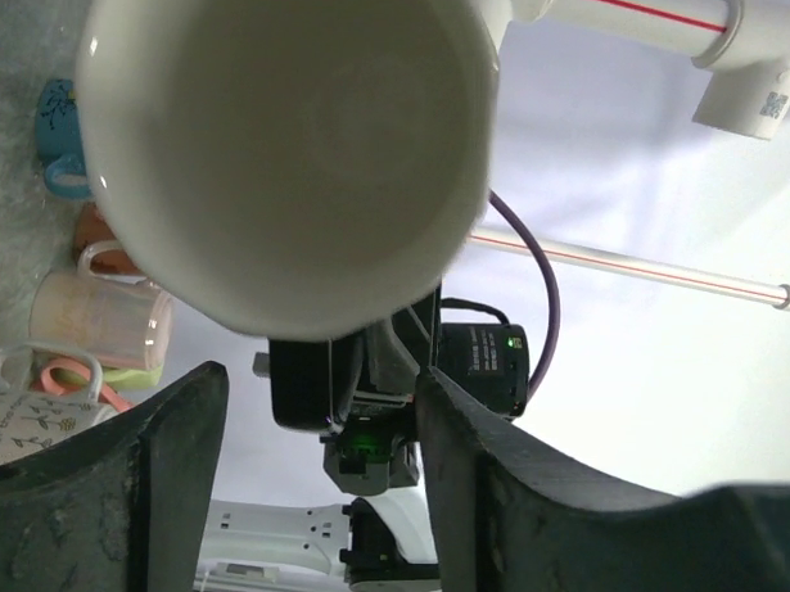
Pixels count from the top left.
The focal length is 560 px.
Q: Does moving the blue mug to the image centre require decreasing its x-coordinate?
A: no
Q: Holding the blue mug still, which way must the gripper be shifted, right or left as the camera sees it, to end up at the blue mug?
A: left
